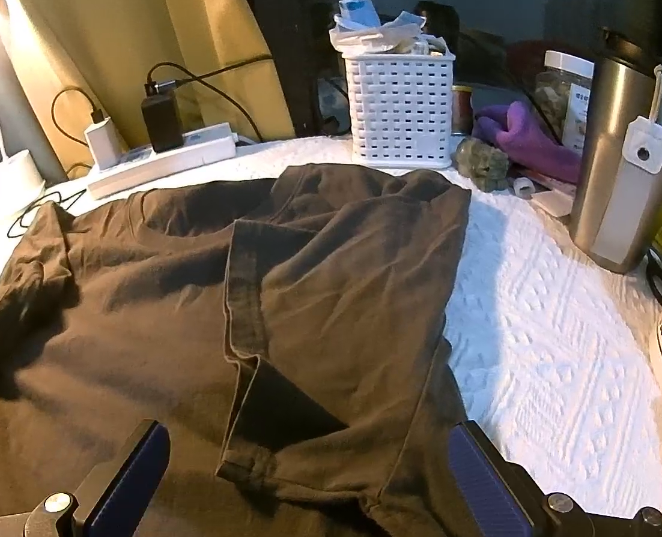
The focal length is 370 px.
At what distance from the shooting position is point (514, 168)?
31.1 centimetres

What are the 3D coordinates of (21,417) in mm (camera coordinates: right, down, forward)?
(-193, 85, 156)

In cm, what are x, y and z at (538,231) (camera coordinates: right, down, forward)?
(16.3, -3.5, 25.9)

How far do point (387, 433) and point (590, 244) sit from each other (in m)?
0.193

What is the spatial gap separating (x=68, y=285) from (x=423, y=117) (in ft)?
1.085

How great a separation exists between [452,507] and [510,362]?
91 mm

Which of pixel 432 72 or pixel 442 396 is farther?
pixel 432 72

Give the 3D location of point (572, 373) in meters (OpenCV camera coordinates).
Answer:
(0.133, 0.051, 0.164)

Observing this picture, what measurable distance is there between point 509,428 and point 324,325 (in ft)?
0.357

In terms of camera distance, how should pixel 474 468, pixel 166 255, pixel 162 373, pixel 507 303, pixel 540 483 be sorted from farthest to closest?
pixel 166 255 > pixel 507 303 > pixel 162 373 > pixel 540 483 > pixel 474 468

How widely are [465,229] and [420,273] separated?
64 millimetres

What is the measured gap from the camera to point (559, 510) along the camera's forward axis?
0.057 metres

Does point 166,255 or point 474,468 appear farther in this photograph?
point 166,255

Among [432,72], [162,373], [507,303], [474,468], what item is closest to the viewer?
[474,468]

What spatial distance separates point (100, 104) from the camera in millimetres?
362

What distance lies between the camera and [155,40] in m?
0.340

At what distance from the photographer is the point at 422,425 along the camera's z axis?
0.135 metres

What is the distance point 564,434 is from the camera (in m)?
0.139

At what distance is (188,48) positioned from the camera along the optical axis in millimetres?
353

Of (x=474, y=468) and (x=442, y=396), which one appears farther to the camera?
(x=442, y=396)

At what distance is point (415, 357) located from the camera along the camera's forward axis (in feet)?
0.530

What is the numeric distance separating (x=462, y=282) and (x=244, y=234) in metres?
0.143

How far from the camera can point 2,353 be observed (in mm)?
184
